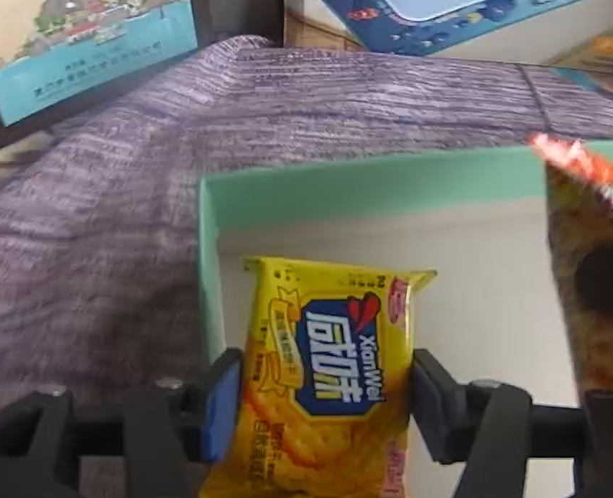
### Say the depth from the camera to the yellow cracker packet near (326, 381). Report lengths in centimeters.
13.9

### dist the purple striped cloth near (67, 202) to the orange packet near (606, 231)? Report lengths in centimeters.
25.5

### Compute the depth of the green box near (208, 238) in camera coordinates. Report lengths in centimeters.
21.2

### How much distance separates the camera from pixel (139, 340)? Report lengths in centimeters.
23.3

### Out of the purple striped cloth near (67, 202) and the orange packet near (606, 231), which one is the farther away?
purple striped cloth

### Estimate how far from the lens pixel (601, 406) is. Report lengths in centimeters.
8.6

